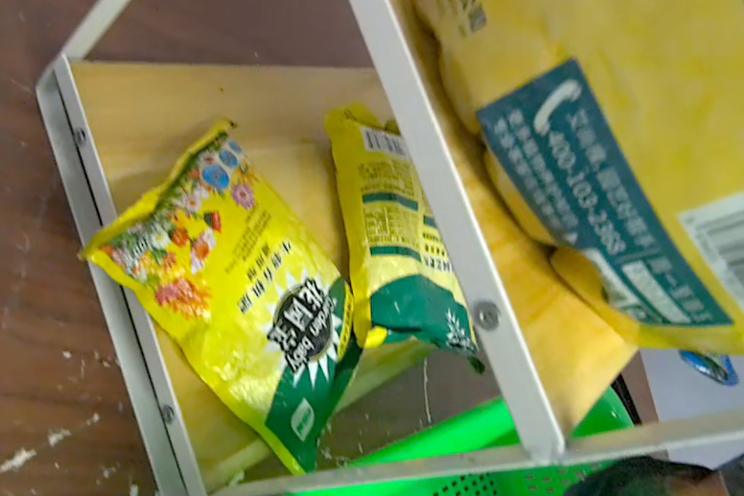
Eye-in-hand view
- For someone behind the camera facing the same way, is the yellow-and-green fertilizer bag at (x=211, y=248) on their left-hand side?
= yes
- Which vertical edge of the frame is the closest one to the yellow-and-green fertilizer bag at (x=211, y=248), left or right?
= left
